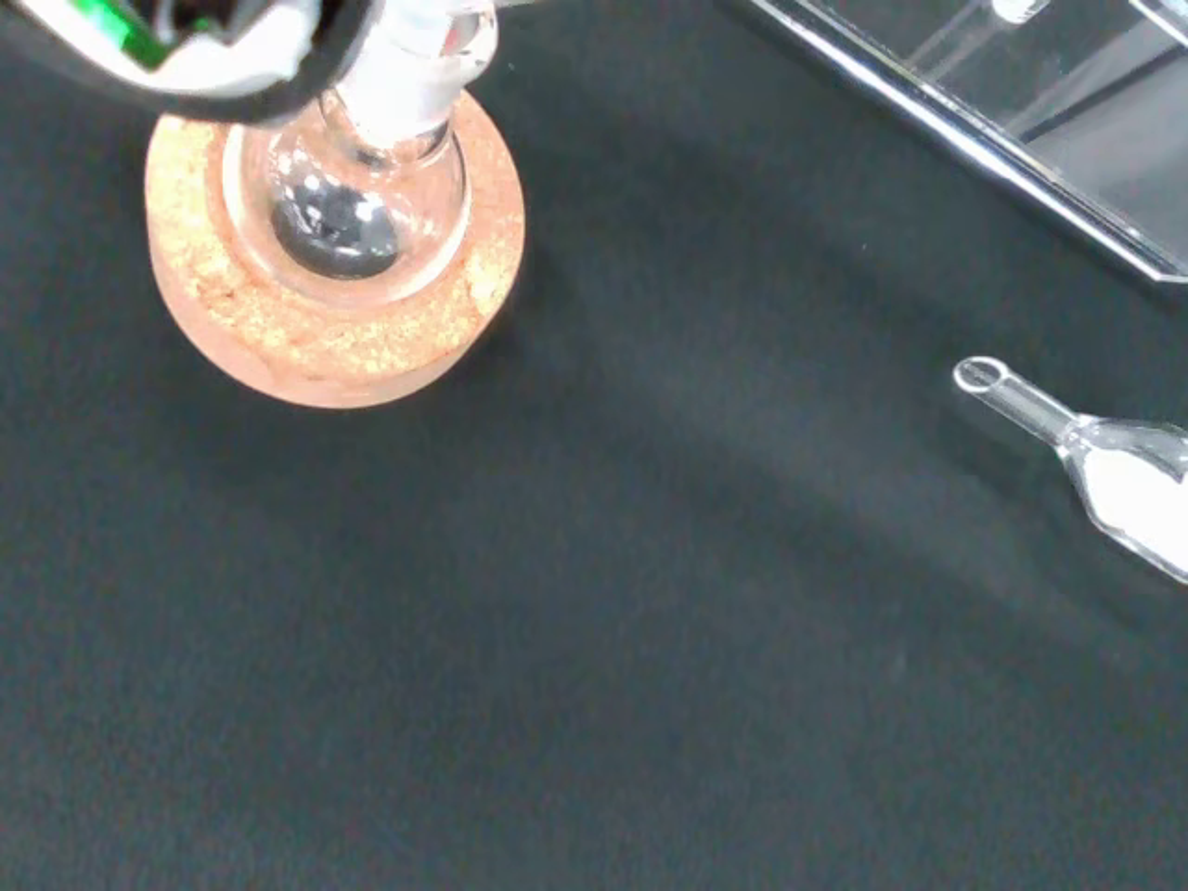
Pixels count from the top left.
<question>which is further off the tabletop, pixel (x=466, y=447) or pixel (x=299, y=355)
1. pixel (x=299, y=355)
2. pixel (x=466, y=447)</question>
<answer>1. pixel (x=299, y=355)</answer>
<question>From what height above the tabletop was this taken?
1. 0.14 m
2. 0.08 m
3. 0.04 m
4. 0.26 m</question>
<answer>4. 0.26 m</answer>
